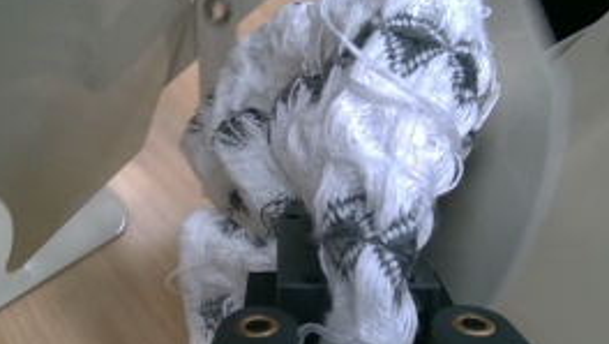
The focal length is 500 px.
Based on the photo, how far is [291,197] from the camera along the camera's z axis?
0.097 meters

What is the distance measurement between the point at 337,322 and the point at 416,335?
0.012 metres

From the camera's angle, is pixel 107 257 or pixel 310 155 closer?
pixel 310 155

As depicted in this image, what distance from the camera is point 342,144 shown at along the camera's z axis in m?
0.077

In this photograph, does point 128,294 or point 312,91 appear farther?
point 128,294

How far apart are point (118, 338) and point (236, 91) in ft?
0.368

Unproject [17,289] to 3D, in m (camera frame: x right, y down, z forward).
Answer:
(-0.100, 0.041, 0.169)

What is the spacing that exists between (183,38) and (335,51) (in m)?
0.095

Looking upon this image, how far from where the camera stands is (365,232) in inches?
2.88

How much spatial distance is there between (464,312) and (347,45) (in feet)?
0.147

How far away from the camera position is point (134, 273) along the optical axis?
7.60 inches

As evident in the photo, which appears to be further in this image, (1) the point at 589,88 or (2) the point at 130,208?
(2) the point at 130,208

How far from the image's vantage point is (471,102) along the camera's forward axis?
0.080 metres

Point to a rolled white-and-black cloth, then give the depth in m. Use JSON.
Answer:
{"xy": [361, 105], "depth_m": 0.078}

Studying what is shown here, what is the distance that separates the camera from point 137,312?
0.602 feet

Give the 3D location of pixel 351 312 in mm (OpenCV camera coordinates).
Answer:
(7, 20, 71)

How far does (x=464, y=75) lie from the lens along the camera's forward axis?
7.9 cm

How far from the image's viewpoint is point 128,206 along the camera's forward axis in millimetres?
210
